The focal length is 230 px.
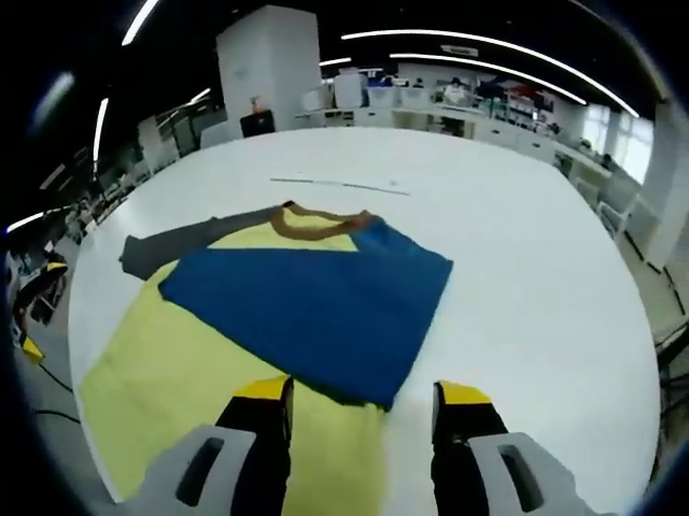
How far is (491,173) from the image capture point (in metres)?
0.40

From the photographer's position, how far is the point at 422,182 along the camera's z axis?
353 millimetres

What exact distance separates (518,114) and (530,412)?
6104 millimetres

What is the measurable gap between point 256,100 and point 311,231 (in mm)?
2887

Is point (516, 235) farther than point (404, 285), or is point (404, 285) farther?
point (516, 235)

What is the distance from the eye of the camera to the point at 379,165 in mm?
422

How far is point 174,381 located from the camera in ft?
0.44

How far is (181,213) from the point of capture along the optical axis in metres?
0.38

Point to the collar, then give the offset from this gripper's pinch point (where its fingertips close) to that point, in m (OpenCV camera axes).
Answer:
(312,220), offset (-0.066, -0.125, 0.144)

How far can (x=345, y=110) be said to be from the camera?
6.159 ft

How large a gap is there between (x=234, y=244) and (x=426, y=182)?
31.6cm

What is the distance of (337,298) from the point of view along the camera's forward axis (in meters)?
0.18

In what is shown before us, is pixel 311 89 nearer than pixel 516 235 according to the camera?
No

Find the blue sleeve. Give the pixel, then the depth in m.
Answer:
(324, 301), 0.181 m

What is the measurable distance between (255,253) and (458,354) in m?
0.22

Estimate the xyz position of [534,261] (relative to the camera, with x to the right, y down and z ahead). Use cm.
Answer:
(20.7, -1.8, 20.7)

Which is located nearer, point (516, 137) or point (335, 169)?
point (335, 169)

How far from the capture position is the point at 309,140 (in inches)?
27.05

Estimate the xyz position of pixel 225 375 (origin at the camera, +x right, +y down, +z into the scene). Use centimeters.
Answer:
(-10.0, 7.5, 14.1)
